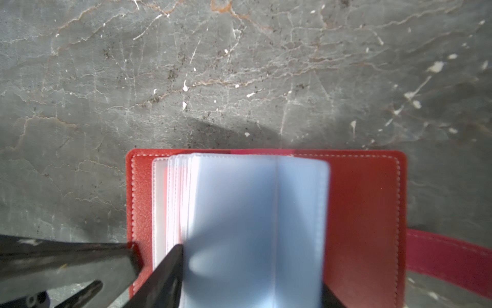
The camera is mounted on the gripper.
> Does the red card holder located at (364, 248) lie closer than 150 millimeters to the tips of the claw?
Yes.
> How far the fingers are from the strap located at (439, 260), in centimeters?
10.7 centimeters, roughly.
